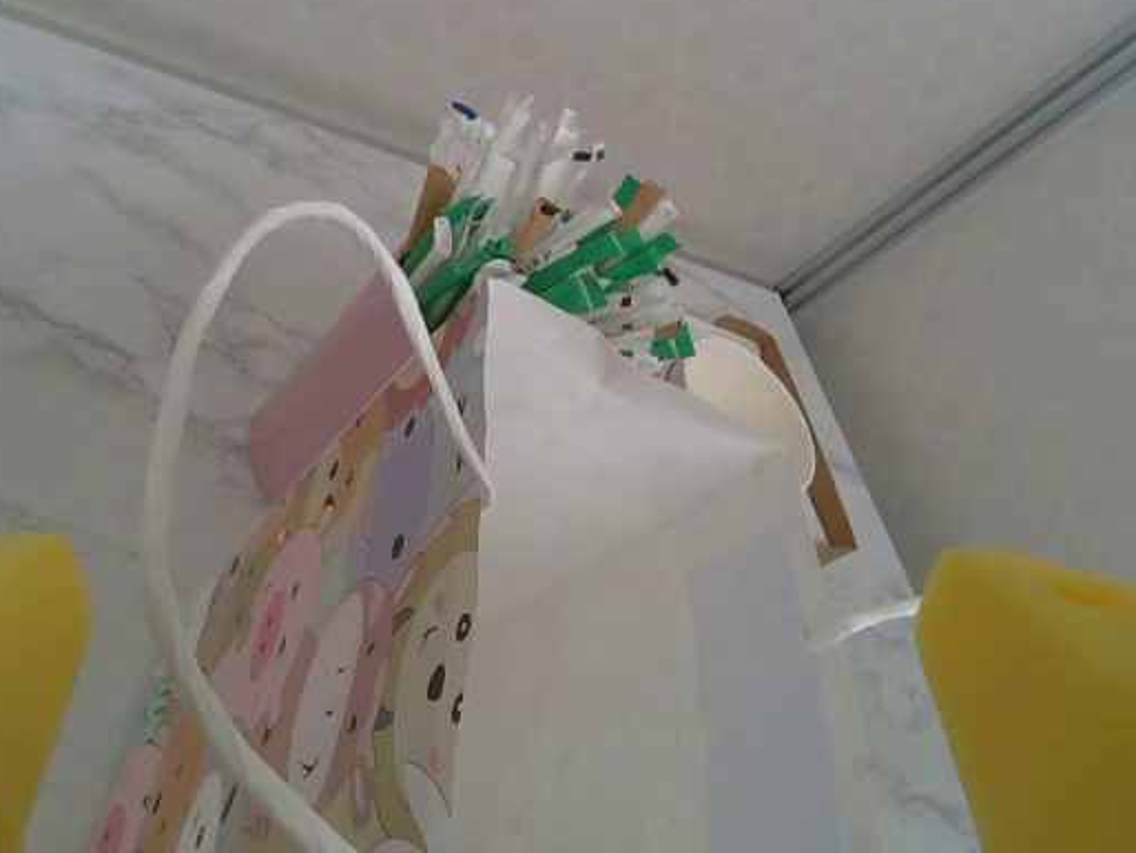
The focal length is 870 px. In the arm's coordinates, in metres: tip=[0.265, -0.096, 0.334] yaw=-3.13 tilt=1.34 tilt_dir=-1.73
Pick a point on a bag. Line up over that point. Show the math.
Bag: at (599, 685)
Spot straight below the gripper: below the picture
Offset right in the picture ~ 0.139 m
Offset up in the picture ~ 0.066 m
Picture right, in the arm's axes = (cos(yaw), sin(yaw)) = (cos(-3.13), sin(-3.13)) = (-1.000, -0.012)
Picture up, in the arm's axes = (-sin(yaw), cos(yaw)) = (0.012, -1.000)
Move = offset right * picture right + offset up * picture up = 0.139 * (-1.000, -0.012) + 0.066 * (0.012, -1.000) = (-0.138, -0.068) m
Goal = tip + move = (0.265, -0.096) + (-0.138, -0.068) = (0.127, -0.164) m
Distance to move = sqrt((-0.138)**2 + (-0.068)**2) = 0.154 m
Already lined up (within 0.02 m)? 0.154 >= 0.02, so no
